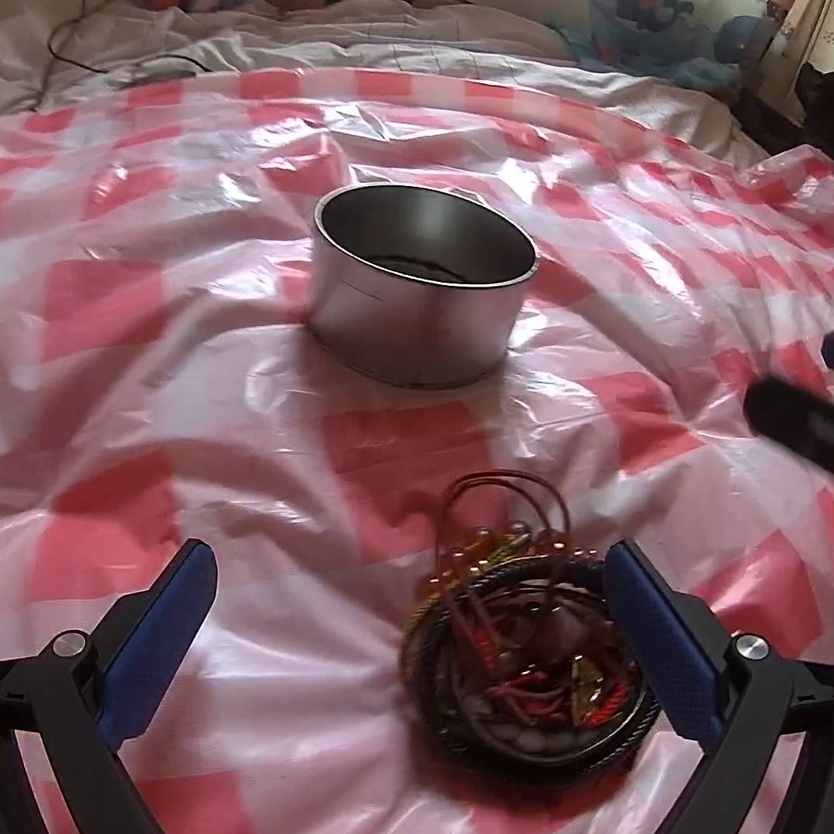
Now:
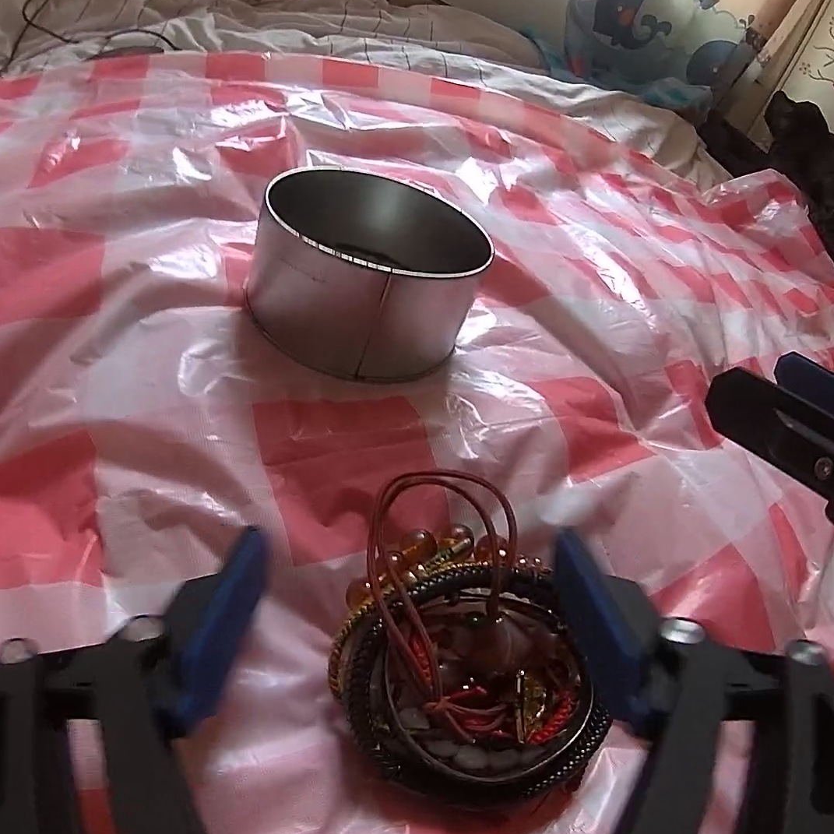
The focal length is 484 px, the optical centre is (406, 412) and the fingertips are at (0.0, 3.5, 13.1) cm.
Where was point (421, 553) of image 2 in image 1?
[483, 549]
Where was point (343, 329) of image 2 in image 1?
[400, 340]
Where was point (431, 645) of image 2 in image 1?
[494, 635]
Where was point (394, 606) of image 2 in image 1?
[459, 599]
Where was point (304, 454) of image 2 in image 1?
[370, 461]
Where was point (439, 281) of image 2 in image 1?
[488, 290]
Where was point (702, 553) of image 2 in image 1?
[752, 539]
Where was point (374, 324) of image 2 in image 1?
[429, 334]
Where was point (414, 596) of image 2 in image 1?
[477, 589]
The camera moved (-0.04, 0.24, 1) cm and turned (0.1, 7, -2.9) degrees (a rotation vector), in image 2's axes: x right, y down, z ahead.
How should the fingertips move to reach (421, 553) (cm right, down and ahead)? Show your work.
Match in image 1: (483, 549)
Lens distortion: small
Corrected for the turn = (483, 549) rotated by (-0.1, -7, 2.9) degrees = (416, 551)
Shift in x = 416 - 421 = -5 px, too small to triangulate
Estimated depth ~ 14.5 cm
Right of the camera ~ 0.5 cm
Down from the camera ~ 4.4 cm
From the fingertips = (right, down, depth) - fingertips = (0.5, 4.4, 14.5) - (0.0, 3.5, 13.1) = (0.5, 0.9, 1.4) cm
Between the fingers? maybe
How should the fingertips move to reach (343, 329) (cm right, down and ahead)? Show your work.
Match in image 1: (400, 340)
Lens distortion: too large to triangulate
Estimated depth ~ 16.9 cm
Right of the camera = (x - centre x) * depth / focal length = (343 - 406) * 16.9 / 484 = -2.2 cm
Down from the camera = (y - centre y) * depth / focal length = (329 - 412) * 16.9 / 484 = -2.9 cm
From the fingertips = (right, down, depth) - fingertips = (-2.2, -2.9, 16.9) - (0.0, 3.5, 13.1) = (-2.2, -6.4, 3.8) cm
Between the fingers? no
